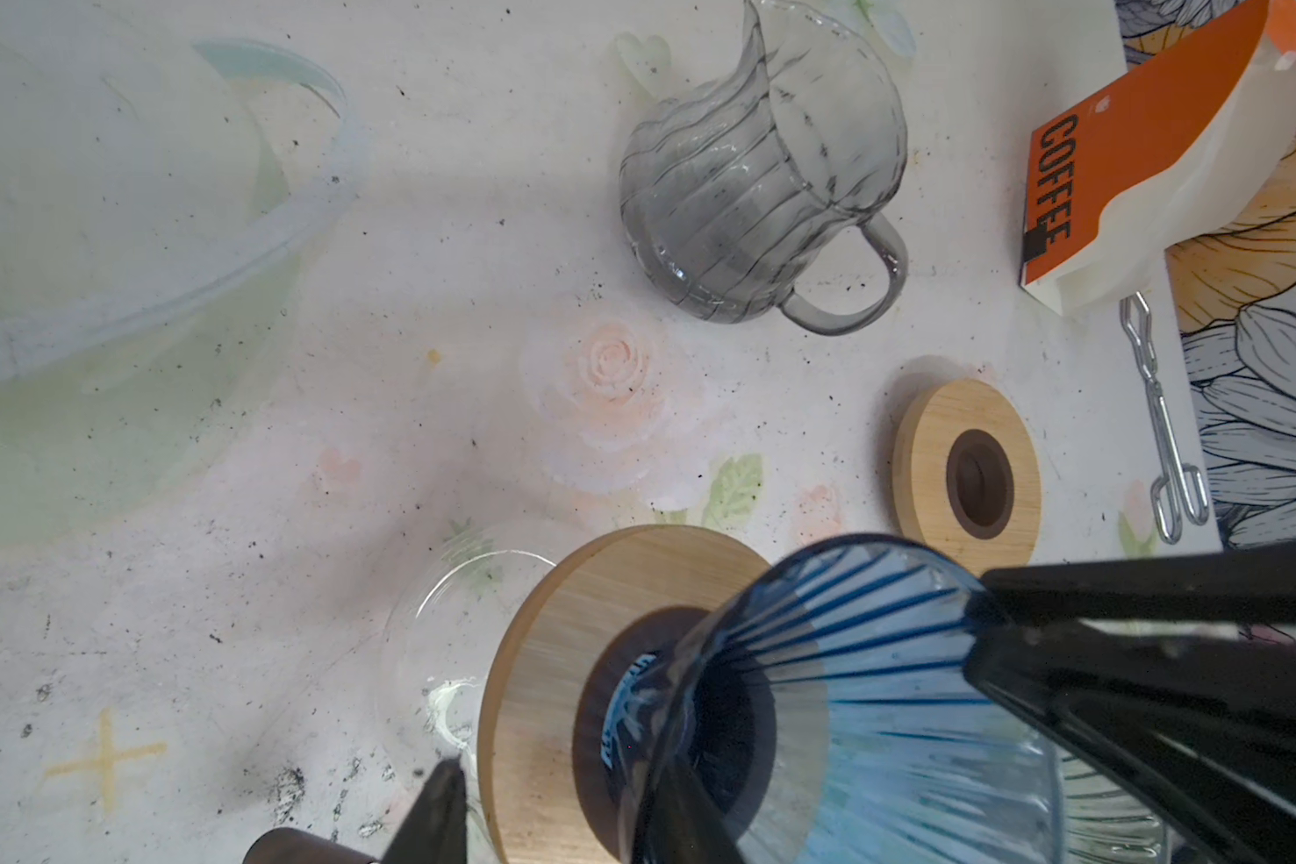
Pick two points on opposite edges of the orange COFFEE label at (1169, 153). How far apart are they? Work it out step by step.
Real size ≈ 11.2 cm
Edge pixels: (1121, 78), (1217, 229)
Apparent size = √((1217 - 1121)² + (229 - 78)²) = 179 px
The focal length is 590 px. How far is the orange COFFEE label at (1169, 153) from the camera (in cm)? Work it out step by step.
Depth = focal length · real size / apparent size = 590 · 11.2 / 179 = 36.9 cm
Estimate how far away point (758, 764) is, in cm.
14.7
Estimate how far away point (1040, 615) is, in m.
0.110
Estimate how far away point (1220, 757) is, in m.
0.099
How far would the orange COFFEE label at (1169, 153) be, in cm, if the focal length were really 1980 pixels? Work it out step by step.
Depth = focal length · real size / apparent size = 1980 · 11.2 / 179 = 123.9 cm
